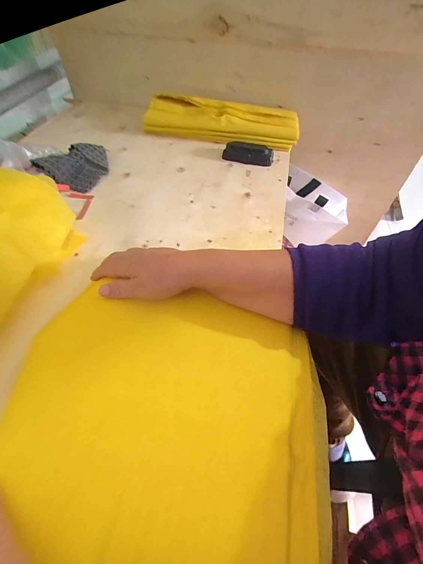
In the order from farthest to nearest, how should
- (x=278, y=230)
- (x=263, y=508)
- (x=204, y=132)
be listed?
(x=204, y=132) → (x=278, y=230) → (x=263, y=508)

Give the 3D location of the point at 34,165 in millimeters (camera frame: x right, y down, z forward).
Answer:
(-336, -220, 498)

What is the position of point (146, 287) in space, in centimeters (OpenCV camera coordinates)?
(-7.3, 0.7, 29.8)

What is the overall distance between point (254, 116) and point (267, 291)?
553 mm

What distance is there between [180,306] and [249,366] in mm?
103

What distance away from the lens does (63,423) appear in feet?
0.760

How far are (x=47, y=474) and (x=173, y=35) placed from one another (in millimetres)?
883

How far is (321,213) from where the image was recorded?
0.757 metres

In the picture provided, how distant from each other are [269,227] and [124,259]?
25.5 cm

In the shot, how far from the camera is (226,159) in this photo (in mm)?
590

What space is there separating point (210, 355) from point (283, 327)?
0.297 feet

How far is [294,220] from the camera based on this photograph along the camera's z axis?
2.678 ft

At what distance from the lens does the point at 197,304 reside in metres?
0.308

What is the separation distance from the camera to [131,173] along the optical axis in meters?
0.551

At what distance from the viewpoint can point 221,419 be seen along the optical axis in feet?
0.769

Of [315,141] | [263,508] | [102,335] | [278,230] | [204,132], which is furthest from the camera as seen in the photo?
[315,141]

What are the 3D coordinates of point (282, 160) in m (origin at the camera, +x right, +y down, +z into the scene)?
(0.165, -0.281, 0.608)

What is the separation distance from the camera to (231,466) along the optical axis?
0.217 meters

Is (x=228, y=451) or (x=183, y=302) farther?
(x=183, y=302)

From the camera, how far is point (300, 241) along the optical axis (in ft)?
2.835

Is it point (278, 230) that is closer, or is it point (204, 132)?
point (278, 230)

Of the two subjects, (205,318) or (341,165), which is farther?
(341,165)

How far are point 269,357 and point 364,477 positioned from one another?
0.629 ft
